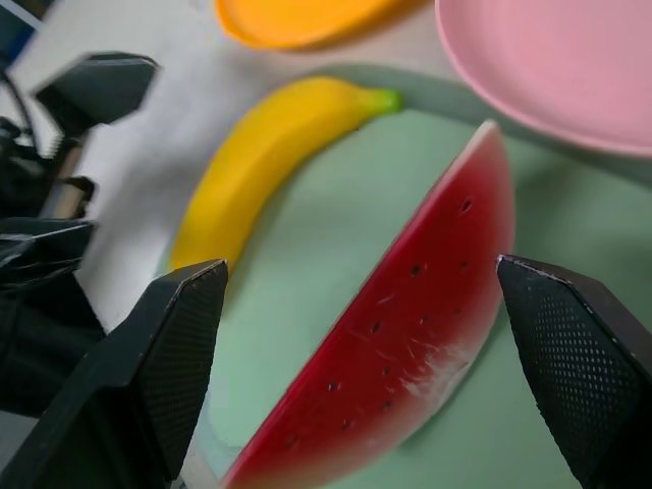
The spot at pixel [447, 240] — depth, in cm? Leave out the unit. 10.5
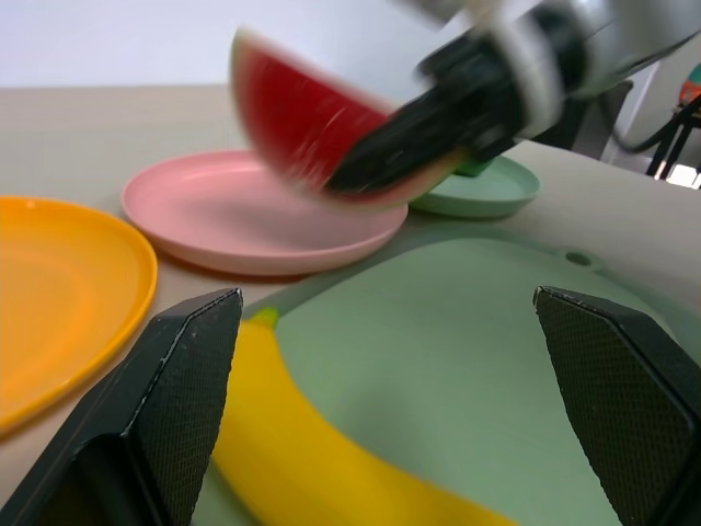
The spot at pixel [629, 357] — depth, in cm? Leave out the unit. 6.8
